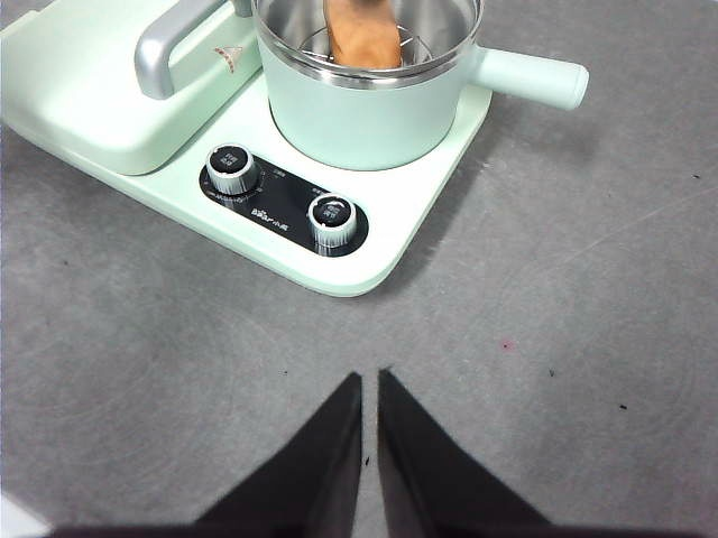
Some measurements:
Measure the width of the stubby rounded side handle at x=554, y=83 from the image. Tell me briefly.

Approximately 1.1in.

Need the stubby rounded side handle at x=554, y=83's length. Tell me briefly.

Approximately 3.1in.

